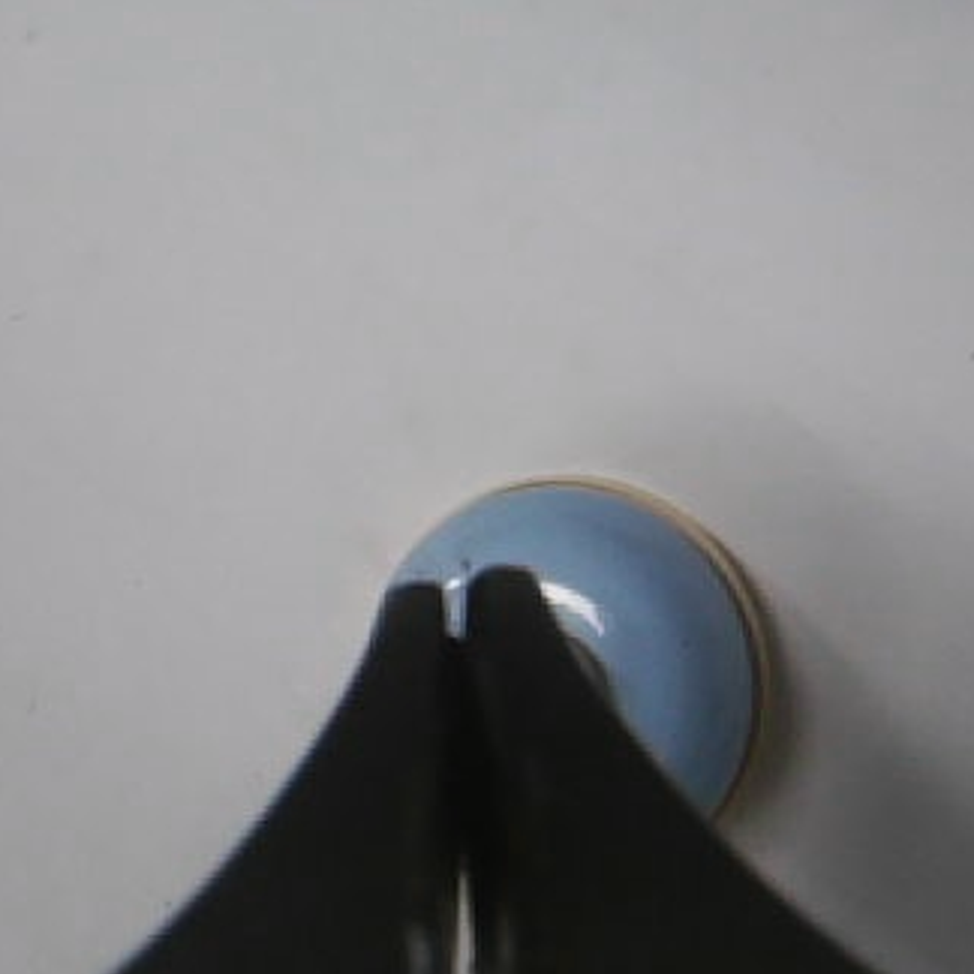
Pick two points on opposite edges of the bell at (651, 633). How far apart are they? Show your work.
True size ≈ 5.1 cm
Edge pixels: (474, 502), (760, 713)
Size in the image = √((760 − 474)² + (713 − 502)²) = 355 px
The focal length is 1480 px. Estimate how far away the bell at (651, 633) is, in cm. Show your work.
Depth = focal length × true size ÷ size in the image = 1480 × 5.1 ÷ 355 = 21.3 cm
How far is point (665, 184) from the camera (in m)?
0.250
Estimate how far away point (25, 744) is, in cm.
25.5
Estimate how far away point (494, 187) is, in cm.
25.5
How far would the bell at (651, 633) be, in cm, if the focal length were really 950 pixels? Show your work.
Depth = focal length × true size ÷ size in the image = 950 × 5.1 ÷ 355 = 13.6 cm
